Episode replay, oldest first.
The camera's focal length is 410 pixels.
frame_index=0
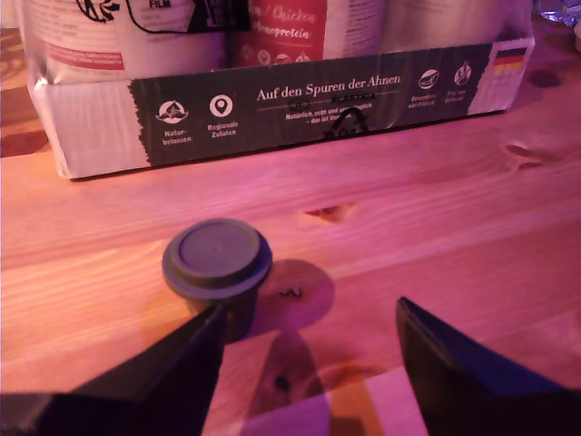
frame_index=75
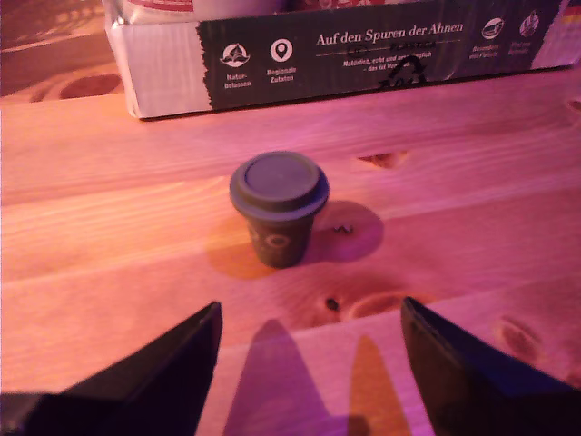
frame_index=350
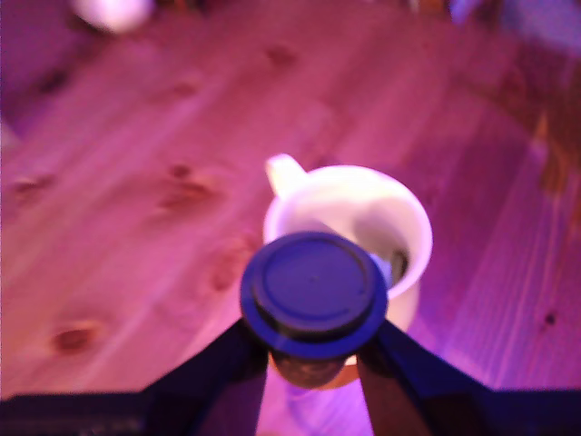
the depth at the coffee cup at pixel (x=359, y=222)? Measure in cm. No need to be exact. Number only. 26
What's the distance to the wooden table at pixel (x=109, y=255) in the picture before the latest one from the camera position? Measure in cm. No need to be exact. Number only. 17
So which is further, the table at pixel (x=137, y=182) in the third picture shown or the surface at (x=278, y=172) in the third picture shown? table at pixel (x=137, y=182) in the third picture shown
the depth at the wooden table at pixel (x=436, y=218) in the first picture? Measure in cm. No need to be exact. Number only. 22
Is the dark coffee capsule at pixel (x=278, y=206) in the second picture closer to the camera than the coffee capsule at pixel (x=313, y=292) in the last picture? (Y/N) N
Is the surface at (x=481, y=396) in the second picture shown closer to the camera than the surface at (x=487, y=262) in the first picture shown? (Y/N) Y
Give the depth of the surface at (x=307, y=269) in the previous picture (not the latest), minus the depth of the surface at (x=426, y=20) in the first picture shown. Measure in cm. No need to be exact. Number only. -8
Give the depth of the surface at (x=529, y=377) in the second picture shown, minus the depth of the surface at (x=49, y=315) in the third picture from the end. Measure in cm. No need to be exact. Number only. -8
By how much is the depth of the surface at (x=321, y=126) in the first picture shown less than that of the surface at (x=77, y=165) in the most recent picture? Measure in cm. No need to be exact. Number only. 10
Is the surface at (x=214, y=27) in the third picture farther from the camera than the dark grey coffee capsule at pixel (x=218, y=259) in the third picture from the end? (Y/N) Y
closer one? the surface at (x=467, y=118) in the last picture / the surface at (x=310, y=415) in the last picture surface at (x=310, y=415) in the last picture
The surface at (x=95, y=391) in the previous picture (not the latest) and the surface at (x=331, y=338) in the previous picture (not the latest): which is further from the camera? surface at (x=331, y=338) in the previous picture (not the latest)
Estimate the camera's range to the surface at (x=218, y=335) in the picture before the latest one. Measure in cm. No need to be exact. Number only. 13
